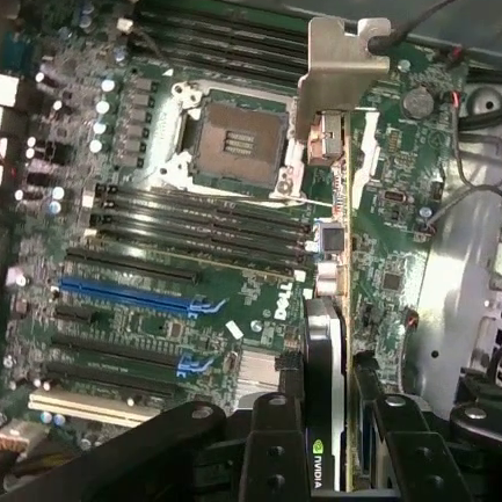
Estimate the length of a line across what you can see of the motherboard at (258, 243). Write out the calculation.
True size ~ 28.0 cm
Opposite edges: (14, 199), (422, 273)
Apparent size = sqrt((422 - 14)**2 + (273 - 199)**2) = 415 px
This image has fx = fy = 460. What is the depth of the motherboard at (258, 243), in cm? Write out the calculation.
Depth = focal length * true size / apparent size = 460 * 28.0 / 415 = 31.0 cm
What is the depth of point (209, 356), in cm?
31.9
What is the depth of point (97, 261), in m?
0.309
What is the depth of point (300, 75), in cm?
30.9
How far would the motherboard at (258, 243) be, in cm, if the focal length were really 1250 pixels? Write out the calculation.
Depth = focal length * true size / apparent size = 1250 * 28.0 / 415 = 84.3 cm
